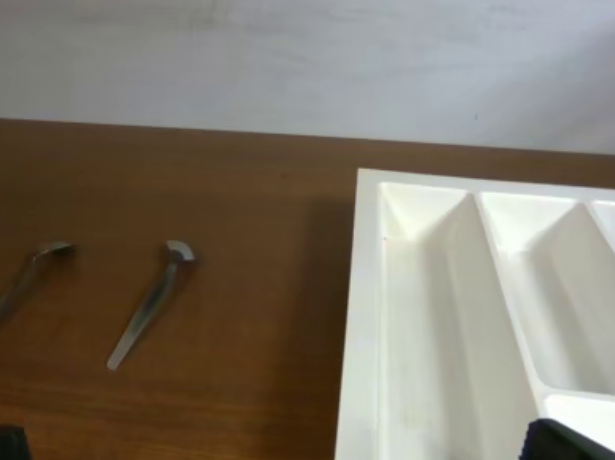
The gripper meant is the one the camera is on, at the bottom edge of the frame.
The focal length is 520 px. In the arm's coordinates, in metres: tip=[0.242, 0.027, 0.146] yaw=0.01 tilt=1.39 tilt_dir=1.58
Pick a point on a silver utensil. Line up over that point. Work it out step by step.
Silver utensil: pixel (61, 249)
Spot straight below the gripper: below the image
Offset right in the image ≈ -0.174 m
Offset up in the image ≈ 0.288 m
Image right, in the arm's axes = (cos(yaw), sin(yaw)) = (cos(0.01), sin(0.01)) = (1.000, 0.010)
Image up, in the arm's axes = (-sin(yaw), cos(yaw)) = (-0.010, 1.000)
Move = offset right × image right + offset up × image up = -0.174 × (1.000, 0.010) + 0.288 × (-0.010, 1.000) = (-0.177, 0.286) m
Target = tip + move = (0.242, 0.027) + (-0.177, 0.286) = (0.065, 0.313) m
Distance to move = √((-0.177)² + 0.286²) = 0.336 m
Lined up already (within 0.02 m)? 0.336 ≥ 0.02, so no
